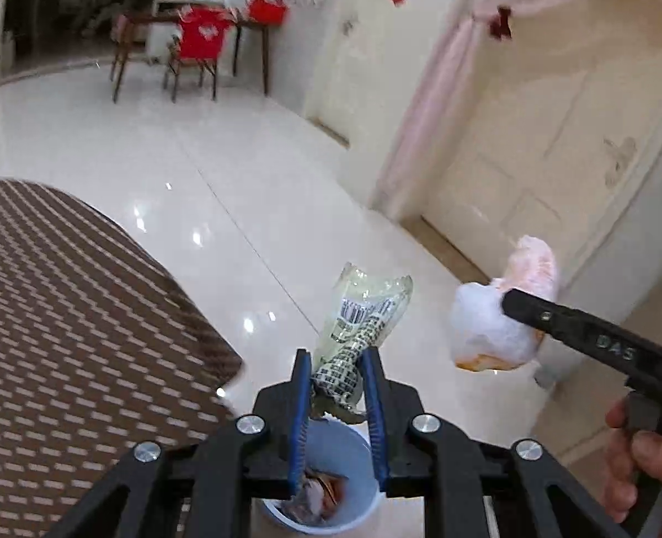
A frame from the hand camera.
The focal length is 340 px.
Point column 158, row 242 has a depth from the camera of 3.9 feet.
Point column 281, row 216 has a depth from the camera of 5.1 feet.
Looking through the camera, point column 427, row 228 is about 6.3 feet away.
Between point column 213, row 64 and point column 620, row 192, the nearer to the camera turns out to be point column 620, row 192.
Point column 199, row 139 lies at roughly 6.3 feet from the camera.
